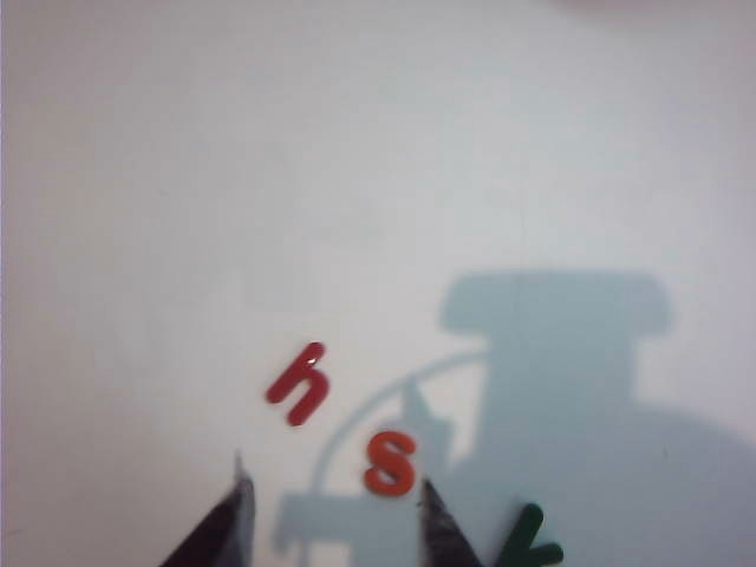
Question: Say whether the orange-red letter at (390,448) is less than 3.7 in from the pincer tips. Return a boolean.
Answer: False

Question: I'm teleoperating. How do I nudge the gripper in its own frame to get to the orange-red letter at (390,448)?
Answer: Right: 0.4 in; down: 3.5 in; forward: 3.5 in

